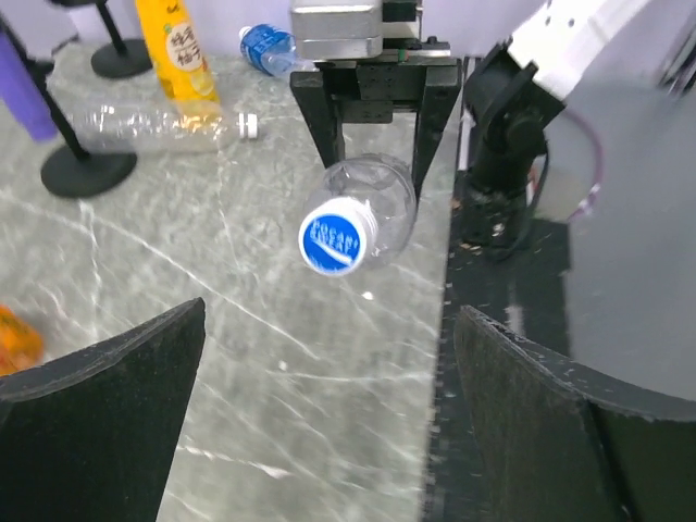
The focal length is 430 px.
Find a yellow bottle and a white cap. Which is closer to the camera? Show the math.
Yellow bottle: at (179, 62), depth ≈ 51.5 cm
White cap: at (337, 236), depth ≈ 17.5 cm
Compare the depths: 17.5 < 51.5
Closer to the camera: white cap
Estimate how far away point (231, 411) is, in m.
0.36
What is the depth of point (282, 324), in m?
0.41
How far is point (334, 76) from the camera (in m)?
0.27
